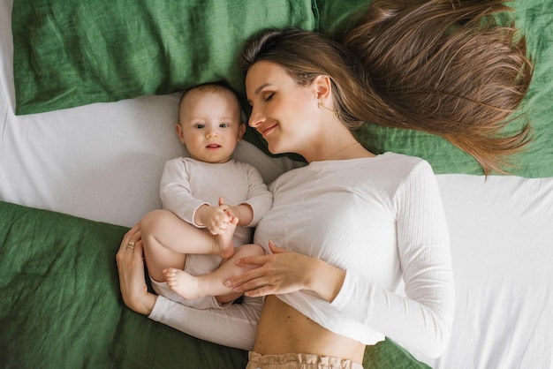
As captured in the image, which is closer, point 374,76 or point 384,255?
point 384,255

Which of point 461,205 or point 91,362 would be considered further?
point 461,205

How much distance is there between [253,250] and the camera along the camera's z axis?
146 cm

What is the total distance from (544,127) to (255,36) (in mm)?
929

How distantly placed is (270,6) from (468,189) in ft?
2.77

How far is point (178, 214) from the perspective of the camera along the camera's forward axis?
1.44 m

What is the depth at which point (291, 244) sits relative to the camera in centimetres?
140

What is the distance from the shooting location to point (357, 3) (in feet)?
5.22

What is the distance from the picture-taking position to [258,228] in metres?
1.52

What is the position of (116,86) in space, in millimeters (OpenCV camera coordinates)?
(-482, -293, 1590)

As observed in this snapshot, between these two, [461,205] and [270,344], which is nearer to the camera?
[270,344]

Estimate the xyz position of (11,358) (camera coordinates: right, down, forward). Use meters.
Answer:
(-0.67, 0.44, 1.34)

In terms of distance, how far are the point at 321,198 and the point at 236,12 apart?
0.59 meters

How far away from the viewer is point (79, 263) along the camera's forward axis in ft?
4.78

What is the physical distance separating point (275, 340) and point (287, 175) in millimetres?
491

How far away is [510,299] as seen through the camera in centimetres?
163

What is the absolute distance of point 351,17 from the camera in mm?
1599

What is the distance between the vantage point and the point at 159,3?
4.88 feet

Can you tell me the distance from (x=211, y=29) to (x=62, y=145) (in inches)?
23.0

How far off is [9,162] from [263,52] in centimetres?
83

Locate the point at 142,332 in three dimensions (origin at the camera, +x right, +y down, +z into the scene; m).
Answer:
(-0.37, 0.41, 1.46)
